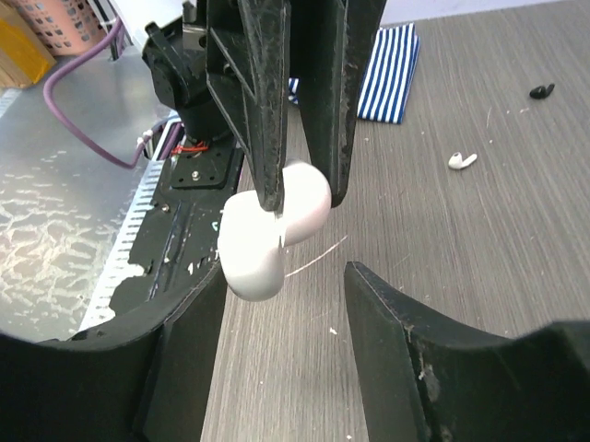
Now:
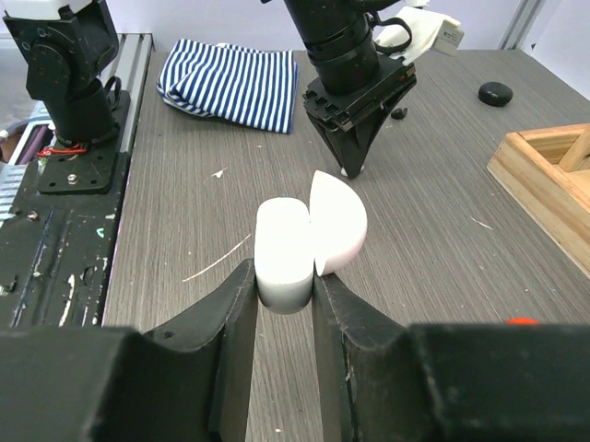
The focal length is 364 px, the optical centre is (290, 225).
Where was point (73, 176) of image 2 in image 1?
[196, 173]
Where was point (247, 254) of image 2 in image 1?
[341, 257]
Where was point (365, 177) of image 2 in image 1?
[482, 173]
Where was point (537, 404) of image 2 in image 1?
on the gripper
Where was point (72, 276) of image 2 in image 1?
[191, 264]
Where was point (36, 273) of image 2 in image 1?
[166, 259]
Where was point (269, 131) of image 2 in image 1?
[378, 121]
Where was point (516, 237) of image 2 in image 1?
out of view
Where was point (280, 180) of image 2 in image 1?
[384, 177]
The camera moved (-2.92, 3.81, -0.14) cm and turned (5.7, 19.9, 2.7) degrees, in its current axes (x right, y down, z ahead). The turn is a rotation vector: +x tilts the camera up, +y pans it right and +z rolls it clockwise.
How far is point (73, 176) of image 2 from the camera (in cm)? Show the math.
Match in image 1: (196, 173)
Lens distortion: small
Without the rotation = (196, 173) rotated by (-5.7, -19.9, -2.7) degrees = (41, 213)
Parallax in y = 213 - 176 = 37 px
Pixels from centre = 213 - 225 = -12 px
Depth = (focal length * move down - pixels from centre * move ahead) / parallax = (364 * 3.81 - (-12) * (-0.14)) / 37 = (1386.84 - 1.68) / 37 = 1385.16 / 37 = 37.4 cm
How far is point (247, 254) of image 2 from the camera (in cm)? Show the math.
Match in image 1: (341, 257)
Lens distortion: small
Without the rotation = (341, 257) rotated by (-5.7, -19.9, -2.7) degrees = (215, 295)
Parallax in y = 295 - 254 = 41 px
Pixels from centre = 295 - 225 = 70 px
Depth = (focal length * move down - pixels from centre * move ahead) / parallax = (364 * 3.81 - 70 * (-0.14)) / 41 = (1386.84 - (-9.8)) / 41 = 1396.64 / 41 = 34.1 cm
